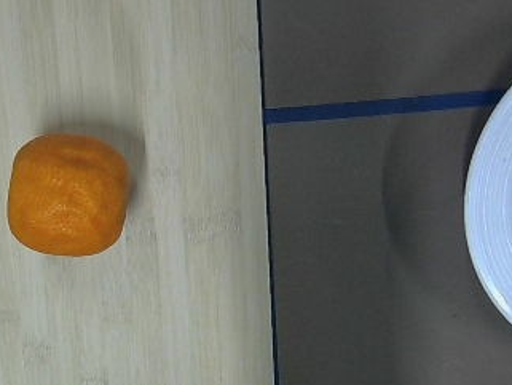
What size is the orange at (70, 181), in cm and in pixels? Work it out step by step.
True size ≈ 7.3 cm
Opposite edges: (62, 256), (76, 134)
Apparent size = √((76 − 62)² + (256 − 134)²) = 123 px
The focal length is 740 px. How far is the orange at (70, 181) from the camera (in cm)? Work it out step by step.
Depth = focal length × true size / apparent size = 740 × 7.3 / 123 = 43.9 cm
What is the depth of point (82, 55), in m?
0.463
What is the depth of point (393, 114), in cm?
47.6
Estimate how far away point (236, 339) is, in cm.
49.8
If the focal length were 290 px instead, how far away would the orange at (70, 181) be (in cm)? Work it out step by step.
Depth = focal length × true size / apparent size = 290 × 7.3 / 123 = 17.2 cm
